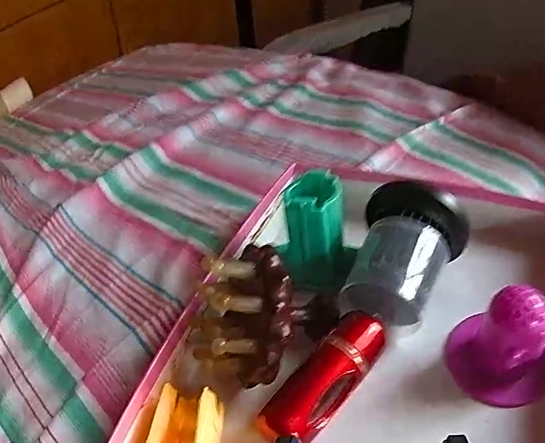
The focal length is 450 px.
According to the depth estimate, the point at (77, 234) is 35.5 centimeters from the camera.
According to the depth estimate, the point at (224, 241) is 30.4 centimeters from the camera.
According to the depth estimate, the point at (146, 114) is 52.5 centimeters from the camera.
